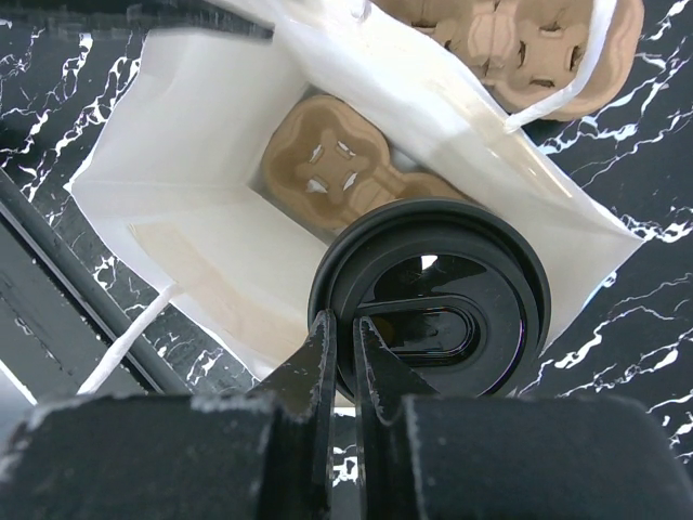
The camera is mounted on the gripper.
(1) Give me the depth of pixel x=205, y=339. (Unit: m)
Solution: It's roughly 0.472 m from the lens.
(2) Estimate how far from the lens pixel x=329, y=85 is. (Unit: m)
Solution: Roughly 0.333 m from the viewpoint.
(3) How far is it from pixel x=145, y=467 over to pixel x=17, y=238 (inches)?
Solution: Best guess: 23.0 in.
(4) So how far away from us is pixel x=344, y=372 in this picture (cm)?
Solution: Somewhere near 14.6 cm.
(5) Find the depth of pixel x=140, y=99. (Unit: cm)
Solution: 19.5 cm from the camera.
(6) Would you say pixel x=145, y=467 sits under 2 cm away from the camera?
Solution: no
